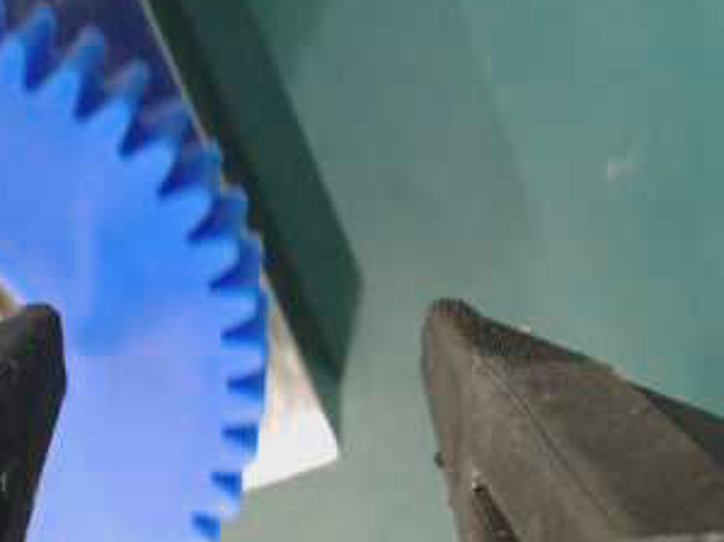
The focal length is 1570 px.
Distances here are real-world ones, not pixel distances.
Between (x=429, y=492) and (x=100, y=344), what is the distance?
0.101 m

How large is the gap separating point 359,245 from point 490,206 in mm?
21

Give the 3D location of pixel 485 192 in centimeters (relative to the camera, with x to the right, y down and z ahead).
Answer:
(1.9, -1.2, 24.4)

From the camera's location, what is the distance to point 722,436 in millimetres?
111

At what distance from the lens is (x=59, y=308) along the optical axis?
0.172 m

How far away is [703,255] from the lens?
9.75 inches

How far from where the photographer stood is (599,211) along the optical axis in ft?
0.803

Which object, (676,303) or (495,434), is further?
(676,303)

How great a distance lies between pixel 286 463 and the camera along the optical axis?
22.5 cm

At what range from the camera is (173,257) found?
0.558 feet

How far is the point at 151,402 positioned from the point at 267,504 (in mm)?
91

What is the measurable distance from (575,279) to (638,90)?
31 millimetres

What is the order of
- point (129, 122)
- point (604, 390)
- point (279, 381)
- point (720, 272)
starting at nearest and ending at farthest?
1. point (604, 390)
2. point (129, 122)
3. point (279, 381)
4. point (720, 272)

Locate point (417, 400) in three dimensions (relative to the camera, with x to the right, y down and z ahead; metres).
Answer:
(0.009, 0.021, 0.255)

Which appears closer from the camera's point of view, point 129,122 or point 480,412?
point 480,412

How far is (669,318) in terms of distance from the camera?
0.251 metres

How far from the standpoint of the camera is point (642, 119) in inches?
9.46

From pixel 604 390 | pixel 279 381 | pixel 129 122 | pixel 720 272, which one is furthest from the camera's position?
pixel 720 272

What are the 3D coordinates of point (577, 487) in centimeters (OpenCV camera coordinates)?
(1.4, 1.4, 10.4)

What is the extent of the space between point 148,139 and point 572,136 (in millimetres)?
89

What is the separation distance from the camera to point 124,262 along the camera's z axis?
0.559ft

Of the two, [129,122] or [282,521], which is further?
[282,521]
